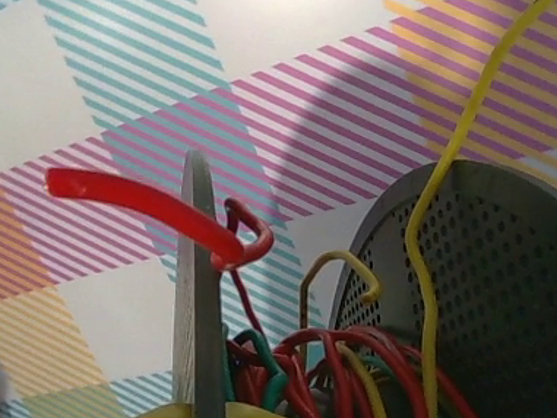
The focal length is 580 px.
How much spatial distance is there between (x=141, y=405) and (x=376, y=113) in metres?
0.275

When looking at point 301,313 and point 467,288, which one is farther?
point 301,313

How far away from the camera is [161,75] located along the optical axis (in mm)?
318

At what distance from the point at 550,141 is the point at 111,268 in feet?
0.872

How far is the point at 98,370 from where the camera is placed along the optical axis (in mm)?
414

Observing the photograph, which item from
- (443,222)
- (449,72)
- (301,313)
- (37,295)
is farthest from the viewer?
(37,295)

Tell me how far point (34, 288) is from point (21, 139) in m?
0.112

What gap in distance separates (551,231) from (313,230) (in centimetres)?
22.8

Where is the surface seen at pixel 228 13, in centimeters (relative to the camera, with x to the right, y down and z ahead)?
(-2.6, -10.2, 29.9)

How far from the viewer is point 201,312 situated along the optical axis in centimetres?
7.6

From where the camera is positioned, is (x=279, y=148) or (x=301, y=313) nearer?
(x=279, y=148)

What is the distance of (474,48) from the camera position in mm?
290

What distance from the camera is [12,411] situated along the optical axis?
0.448 m

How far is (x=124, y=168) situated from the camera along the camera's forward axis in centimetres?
34.4

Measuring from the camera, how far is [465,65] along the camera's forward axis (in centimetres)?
29.4

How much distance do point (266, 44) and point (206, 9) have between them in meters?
0.037

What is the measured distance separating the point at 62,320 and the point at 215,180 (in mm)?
167

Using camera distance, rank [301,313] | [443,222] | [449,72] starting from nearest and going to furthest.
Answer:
1. [443,222]
2. [449,72]
3. [301,313]

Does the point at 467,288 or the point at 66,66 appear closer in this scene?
the point at 467,288

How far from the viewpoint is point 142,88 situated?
322 mm

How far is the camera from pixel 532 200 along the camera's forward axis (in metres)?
0.120

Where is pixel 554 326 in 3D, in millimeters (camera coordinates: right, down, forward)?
(53, 23, 118)

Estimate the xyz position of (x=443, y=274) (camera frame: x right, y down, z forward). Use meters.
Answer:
(0.041, 0.017, 0.152)
